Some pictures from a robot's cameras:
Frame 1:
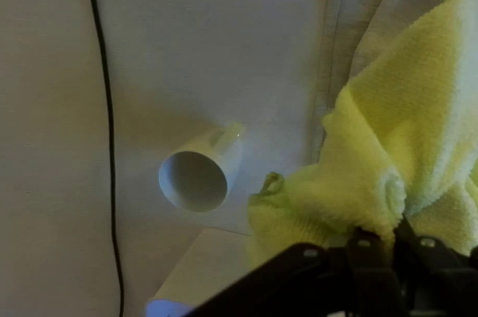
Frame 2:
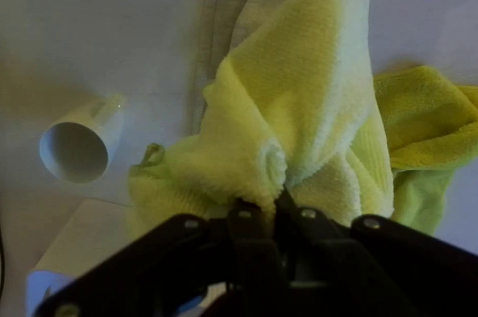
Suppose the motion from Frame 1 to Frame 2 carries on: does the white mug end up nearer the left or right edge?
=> left
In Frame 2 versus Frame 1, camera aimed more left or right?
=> right
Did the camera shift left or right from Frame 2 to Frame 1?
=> left
